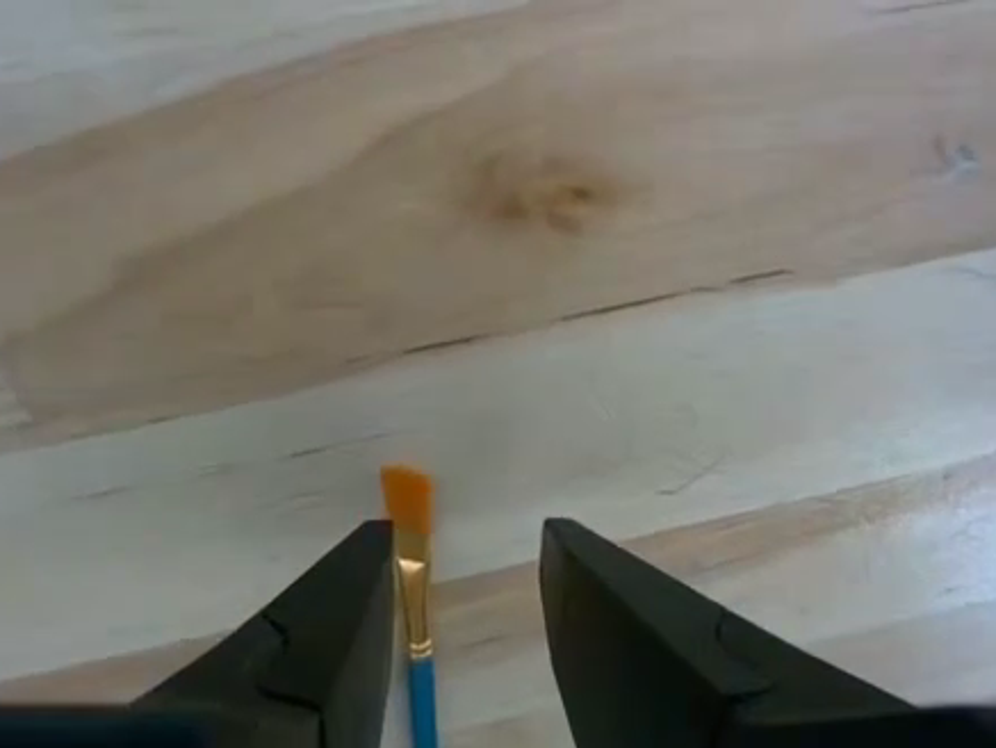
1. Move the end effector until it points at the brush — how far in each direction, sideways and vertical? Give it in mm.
left by 10; up by 7
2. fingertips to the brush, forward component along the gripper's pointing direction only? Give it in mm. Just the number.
7
